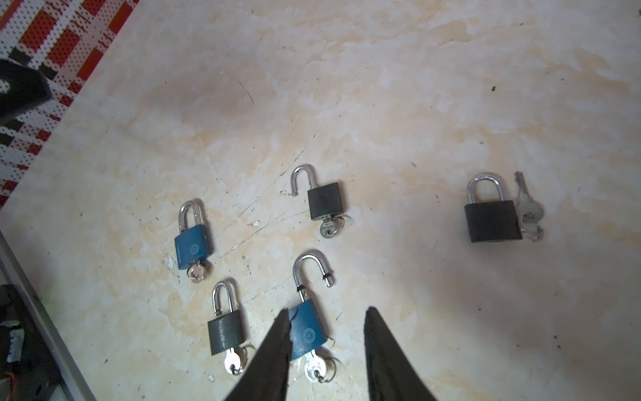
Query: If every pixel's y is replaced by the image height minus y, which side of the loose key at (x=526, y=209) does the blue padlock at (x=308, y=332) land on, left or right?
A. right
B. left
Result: B
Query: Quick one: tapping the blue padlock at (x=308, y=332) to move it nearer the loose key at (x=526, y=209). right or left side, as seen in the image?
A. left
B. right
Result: A
